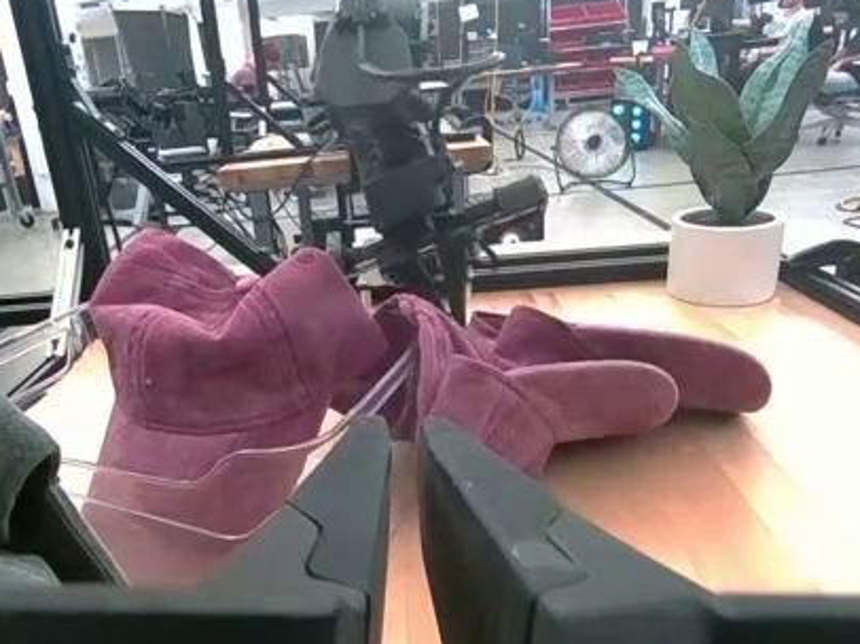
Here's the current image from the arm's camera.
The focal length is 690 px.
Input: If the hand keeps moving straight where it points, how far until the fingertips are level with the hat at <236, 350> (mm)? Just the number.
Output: 220
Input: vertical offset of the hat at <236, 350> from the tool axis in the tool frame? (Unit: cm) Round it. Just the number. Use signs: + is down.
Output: +6
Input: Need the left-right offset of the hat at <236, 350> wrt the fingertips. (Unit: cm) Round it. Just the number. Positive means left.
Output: +6
